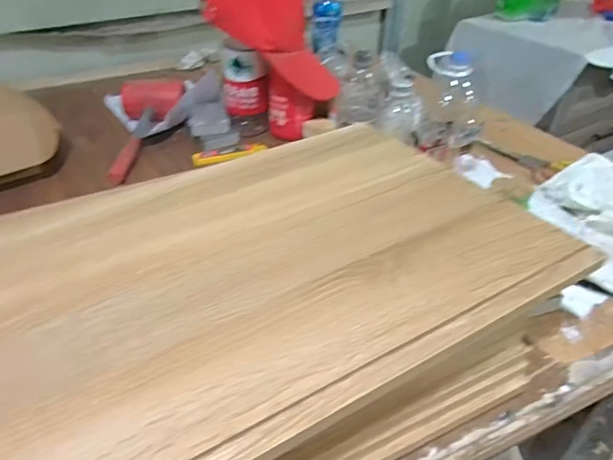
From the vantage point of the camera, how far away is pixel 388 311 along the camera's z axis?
0.419 meters

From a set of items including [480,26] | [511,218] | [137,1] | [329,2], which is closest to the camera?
[511,218]

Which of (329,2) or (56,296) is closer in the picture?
(56,296)

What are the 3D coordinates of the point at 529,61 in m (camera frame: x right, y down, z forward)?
(0.611, -0.466, 1.458)

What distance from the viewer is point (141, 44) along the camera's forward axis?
139.2 centimetres

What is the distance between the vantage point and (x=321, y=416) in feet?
1.098

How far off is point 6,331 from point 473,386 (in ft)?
1.417

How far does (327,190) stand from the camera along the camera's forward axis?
596 mm

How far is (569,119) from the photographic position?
5.156 ft

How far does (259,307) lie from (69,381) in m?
0.155

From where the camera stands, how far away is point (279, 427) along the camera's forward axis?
32.7cm

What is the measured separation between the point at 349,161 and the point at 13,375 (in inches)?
17.05

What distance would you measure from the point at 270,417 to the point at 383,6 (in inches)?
60.29

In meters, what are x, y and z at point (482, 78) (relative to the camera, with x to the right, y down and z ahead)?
(0.532, -0.460, 1.593)

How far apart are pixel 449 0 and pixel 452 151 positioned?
1177mm

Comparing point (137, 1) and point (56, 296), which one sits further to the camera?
point (137, 1)

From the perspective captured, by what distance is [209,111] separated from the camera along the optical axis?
94.9cm

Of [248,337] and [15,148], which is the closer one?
[248,337]

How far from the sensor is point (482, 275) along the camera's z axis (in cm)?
46.3

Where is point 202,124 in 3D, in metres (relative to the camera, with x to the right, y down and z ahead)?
(-0.200, -0.201, 0.939)

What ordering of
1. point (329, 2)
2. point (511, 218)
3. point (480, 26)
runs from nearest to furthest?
point (511, 218), point (329, 2), point (480, 26)

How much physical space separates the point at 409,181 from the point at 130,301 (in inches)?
13.58

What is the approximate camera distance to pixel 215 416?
332mm
